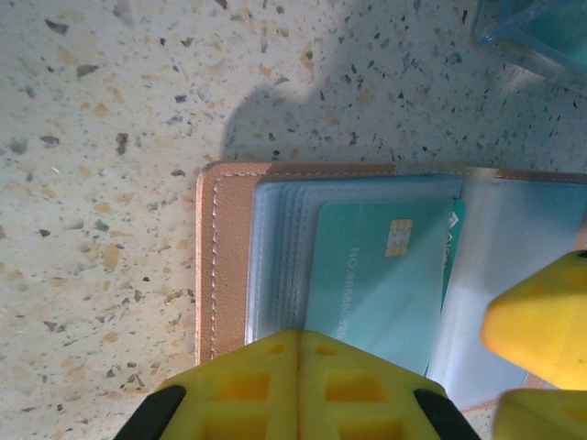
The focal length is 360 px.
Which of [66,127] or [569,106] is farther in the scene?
[569,106]

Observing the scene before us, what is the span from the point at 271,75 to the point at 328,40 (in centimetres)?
1.8

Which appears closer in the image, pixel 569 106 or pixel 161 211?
pixel 161 211

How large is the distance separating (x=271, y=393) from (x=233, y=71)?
0.066 m

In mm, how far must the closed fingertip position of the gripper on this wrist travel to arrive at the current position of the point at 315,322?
9

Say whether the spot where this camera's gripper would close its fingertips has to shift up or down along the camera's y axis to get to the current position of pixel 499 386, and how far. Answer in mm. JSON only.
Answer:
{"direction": "down", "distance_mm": 38}

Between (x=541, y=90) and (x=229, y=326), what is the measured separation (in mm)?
144

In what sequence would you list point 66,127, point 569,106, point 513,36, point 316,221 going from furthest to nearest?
point 569,106
point 513,36
point 316,221
point 66,127

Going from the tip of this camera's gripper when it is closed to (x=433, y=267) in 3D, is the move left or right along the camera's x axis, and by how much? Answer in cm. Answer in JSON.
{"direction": "right", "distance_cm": 4.4}

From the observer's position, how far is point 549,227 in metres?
0.143

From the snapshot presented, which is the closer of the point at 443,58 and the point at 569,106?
the point at 443,58

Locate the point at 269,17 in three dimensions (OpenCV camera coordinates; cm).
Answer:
(-0.5, -4.5, 7.9)

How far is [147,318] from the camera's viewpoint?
0.085 metres

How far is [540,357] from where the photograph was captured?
100 mm

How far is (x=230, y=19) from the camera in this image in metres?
0.075

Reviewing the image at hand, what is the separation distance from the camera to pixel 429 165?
0.118 m

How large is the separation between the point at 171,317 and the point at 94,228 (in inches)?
1.14

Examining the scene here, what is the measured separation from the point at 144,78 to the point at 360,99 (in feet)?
0.181

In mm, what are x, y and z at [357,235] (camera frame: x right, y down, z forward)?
(17, 4, 95)

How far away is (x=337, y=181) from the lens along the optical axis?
0.297ft

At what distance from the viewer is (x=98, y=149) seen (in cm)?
7.0

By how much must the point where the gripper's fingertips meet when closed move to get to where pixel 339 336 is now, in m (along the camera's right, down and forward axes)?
(0.012, -0.001, 0.008)

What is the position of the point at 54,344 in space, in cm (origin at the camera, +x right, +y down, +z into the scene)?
(-5.2, 2.7, 7.6)

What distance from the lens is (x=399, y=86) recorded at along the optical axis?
0.103 m

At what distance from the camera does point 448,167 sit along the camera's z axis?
4.85 inches

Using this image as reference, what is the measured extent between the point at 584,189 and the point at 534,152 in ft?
0.078

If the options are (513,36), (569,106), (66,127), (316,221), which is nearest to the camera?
(66,127)
